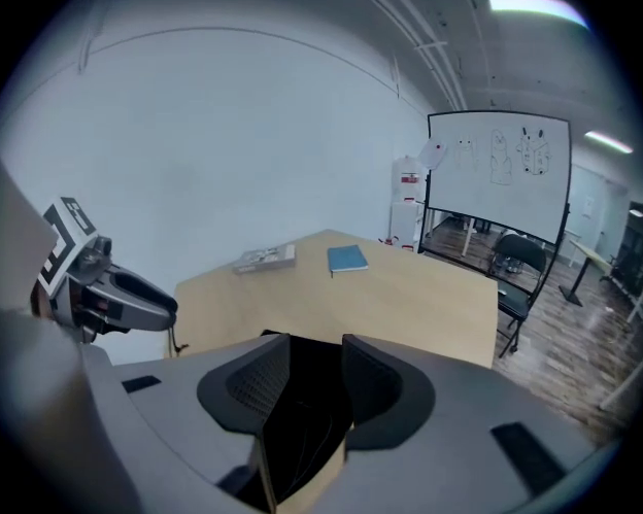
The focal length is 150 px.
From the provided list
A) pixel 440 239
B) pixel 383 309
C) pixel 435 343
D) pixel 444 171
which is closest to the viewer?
pixel 435 343

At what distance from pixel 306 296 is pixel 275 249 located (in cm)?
35.1

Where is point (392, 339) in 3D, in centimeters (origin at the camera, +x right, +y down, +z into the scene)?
(15.8, 18.2, 30.6)

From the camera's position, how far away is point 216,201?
0.62 m

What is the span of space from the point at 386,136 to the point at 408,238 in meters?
1.05

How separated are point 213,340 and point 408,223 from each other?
1756 millimetres

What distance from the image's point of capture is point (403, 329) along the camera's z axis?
32.7 cm

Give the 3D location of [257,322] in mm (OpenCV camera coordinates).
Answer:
(-174, 179, 383)

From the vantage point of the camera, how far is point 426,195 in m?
1.27

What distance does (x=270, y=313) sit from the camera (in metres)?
0.41

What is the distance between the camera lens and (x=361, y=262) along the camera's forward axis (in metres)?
0.60

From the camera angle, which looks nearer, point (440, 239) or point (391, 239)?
point (391, 239)

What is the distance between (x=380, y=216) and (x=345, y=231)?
1.717 feet

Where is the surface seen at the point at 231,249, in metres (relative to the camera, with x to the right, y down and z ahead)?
(-0.467, -0.038, 0.735)

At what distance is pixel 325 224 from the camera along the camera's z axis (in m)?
1.08

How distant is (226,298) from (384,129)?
1.78m

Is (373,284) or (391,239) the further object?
(391,239)

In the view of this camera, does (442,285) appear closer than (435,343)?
No

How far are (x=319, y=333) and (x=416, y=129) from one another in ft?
8.35

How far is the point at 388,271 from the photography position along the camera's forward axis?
1.800 feet

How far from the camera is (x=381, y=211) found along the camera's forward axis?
148.5 centimetres

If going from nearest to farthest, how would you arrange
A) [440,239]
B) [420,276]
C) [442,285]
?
1. [442,285]
2. [420,276]
3. [440,239]

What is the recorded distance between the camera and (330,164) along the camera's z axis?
37.37 inches
